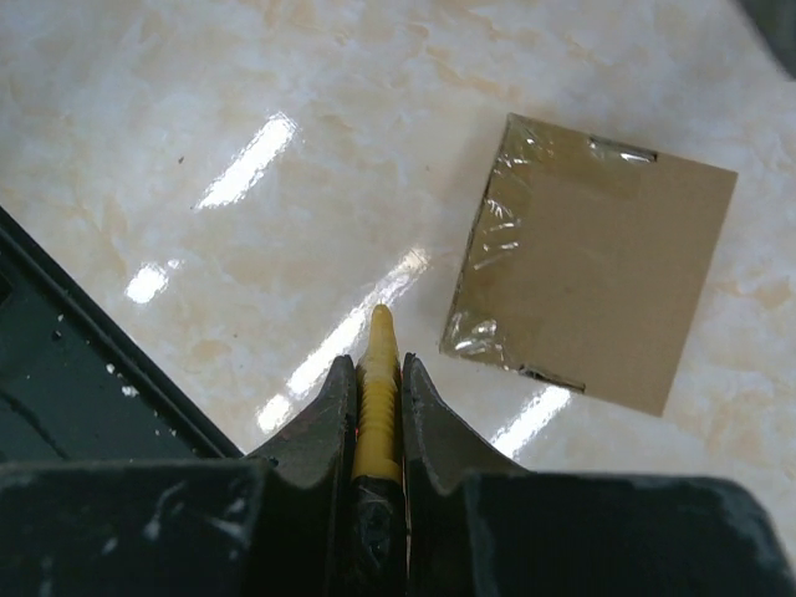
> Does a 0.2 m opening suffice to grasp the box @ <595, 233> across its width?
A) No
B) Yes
B
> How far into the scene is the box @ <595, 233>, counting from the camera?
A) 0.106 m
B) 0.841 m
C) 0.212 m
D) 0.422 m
C
